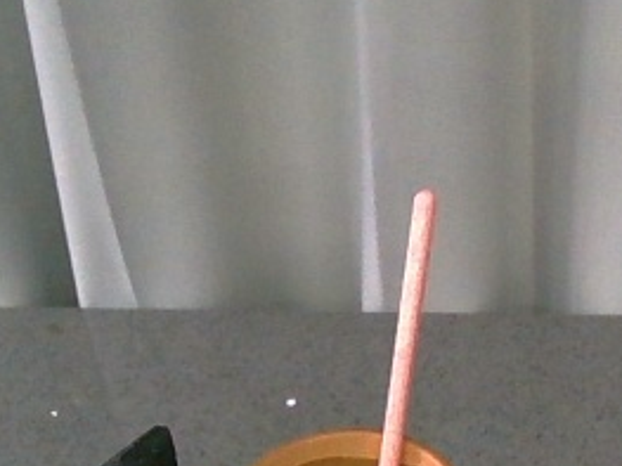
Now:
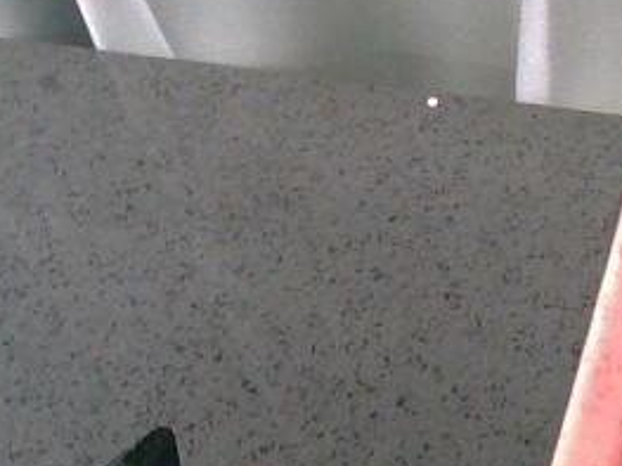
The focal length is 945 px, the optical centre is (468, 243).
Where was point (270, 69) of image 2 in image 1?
[205, 309]
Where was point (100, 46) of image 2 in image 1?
[84, 304]
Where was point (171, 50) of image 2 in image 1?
[137, 301]
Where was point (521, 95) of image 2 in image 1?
[366, 304]
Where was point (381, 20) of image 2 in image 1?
[274, 271]
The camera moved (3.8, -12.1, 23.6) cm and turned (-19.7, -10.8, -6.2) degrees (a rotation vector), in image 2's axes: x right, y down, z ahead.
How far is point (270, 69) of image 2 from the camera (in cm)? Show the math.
Same point in image 1: (205, 309)
Lens distortion: small
With the camera's turn undone = (205, 309) rotated by (19.7, 10.8, 6.2) degrees = (396, -39)
Parallax in x = 396 - 270 = 126 px
Pixels from centre = 396 - 468 = -72 px
Depth = (focal length × move right - pixels from centre × move ahead) / parallax = (945 × 3.8 - (-72) × 23.6) / 126 = (3591 - (-1699.2)) / 126 = 5290.2 / 126 = 42.0 cm
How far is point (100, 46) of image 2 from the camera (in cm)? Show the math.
Same point in image 1: (84, 304)
Lens distortion: small
With the camera's turn undone = (84, 304) rotated by (19.7, 10.8, 6.2) degrees = (282, -55)
Parallax in x = 282 - 100 = 182 px
Pixels from centre = 282 - 468 = -186 px
Depth = (focal length × move right - pixels from centre × move ahead) / parallax = (945 × 3.8 - (-186) × 23.6) / 182 = (3591 - (-4389.6)) / 182 = 7980.6 / 182 = 43.8 cm
